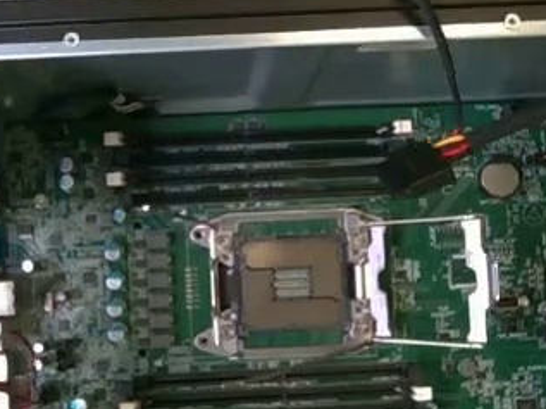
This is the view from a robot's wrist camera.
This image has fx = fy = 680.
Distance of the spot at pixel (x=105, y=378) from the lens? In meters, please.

0.351 m.

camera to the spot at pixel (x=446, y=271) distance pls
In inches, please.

14.5 in.

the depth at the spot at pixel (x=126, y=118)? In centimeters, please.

35.5 cm.

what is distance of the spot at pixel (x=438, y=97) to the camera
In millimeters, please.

361 mm.

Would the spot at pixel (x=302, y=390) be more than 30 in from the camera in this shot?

No.

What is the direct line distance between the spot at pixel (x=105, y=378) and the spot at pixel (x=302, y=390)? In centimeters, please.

10.4 cm.

